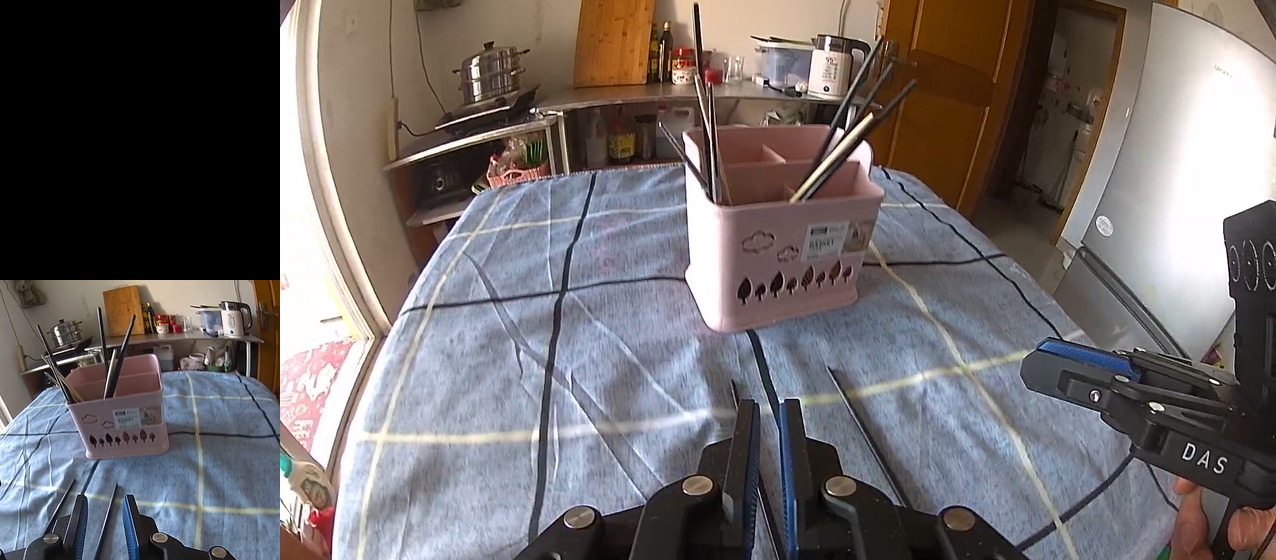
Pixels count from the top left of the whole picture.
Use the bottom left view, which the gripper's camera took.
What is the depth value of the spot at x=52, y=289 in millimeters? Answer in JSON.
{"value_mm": 1422}

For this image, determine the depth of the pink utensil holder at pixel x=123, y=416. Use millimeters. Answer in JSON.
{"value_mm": 290}

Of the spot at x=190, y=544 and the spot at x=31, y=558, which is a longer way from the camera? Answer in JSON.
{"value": "spot at x=190, y=544"}

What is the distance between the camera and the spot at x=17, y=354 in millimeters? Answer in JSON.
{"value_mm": 1362}

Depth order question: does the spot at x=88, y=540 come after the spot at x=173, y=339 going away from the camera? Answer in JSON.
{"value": false}

